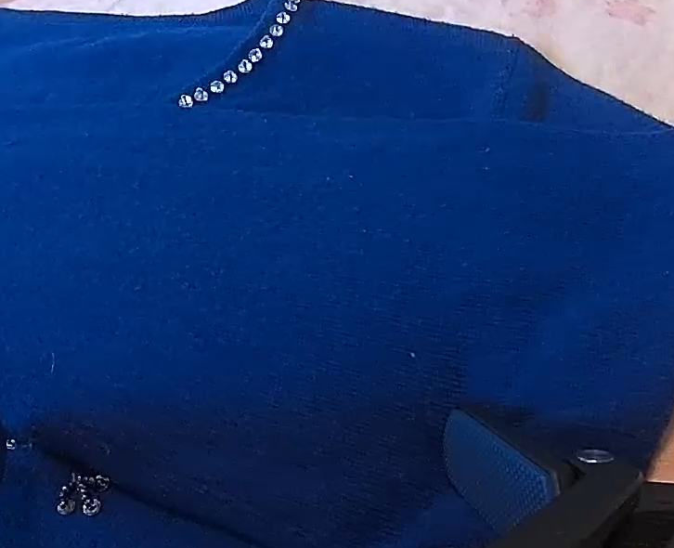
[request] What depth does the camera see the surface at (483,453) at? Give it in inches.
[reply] Looks like 4.5 inches.
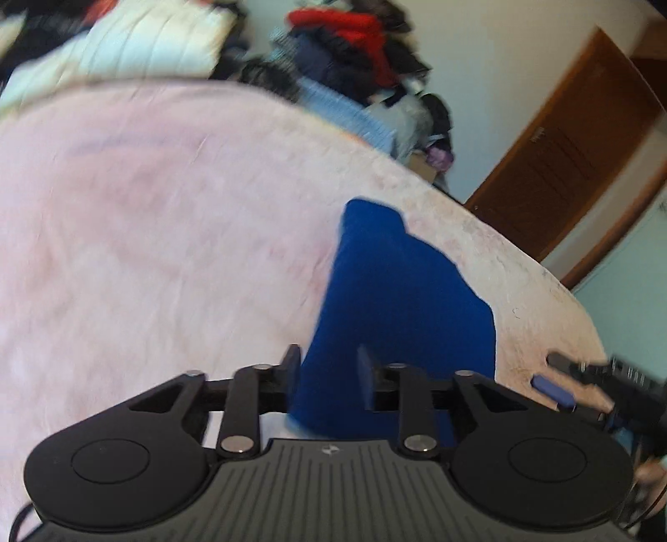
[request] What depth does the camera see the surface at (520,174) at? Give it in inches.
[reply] Looks like 74.3 inches.
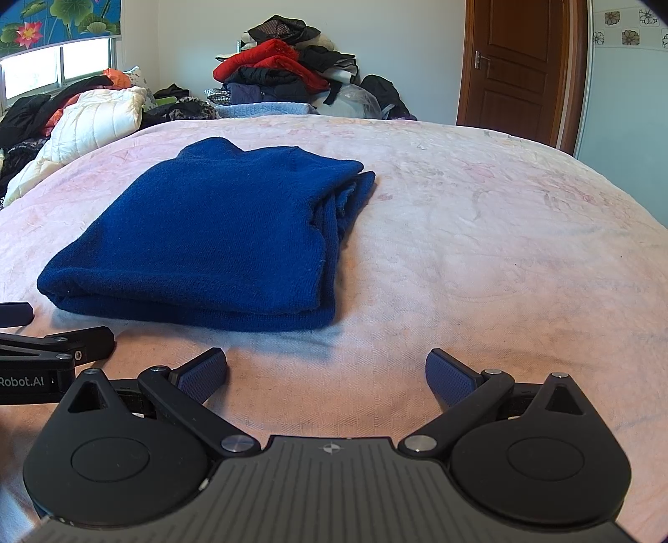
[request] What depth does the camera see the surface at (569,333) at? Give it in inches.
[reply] Looks like 5.9 inches.
